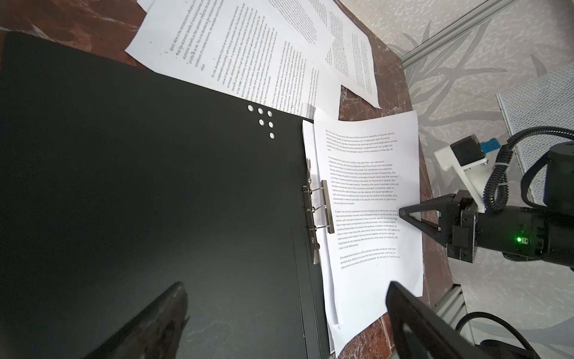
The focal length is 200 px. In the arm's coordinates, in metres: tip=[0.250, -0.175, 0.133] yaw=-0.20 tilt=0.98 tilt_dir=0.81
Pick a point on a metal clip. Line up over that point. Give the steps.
Metal clip: pixel (327, 208)
Spot straight below the gripper: (202, 272)
Offset right in the image: about 0.146 m
Offset up in the image: about 0.066 m
Image right, in the arm's axes = (cos(yaw), sin(yaw)) = (cos(-0.20), sin(-0.20)) = (0.980, -0.199)
Image up, in the arm's axes = (-sin(yaw), cos(yaw)) = (0.199, 0.980)
Move = offset right * image right + offset up * image up = 0.146 * (0.980, -0.199) + 0.066 * (0.199, 0.980) = (0.156, 0.036) m
Goal = tip + move = (0.250, -0.175) + (0.156, 0.036) = (0.406, -0.139) m
Distance to move = sqrt(0.156^2 + 0.036^2) = 0.160 m
Lined up already (within 0.02 m)? 0.160 >= 0.02, so no
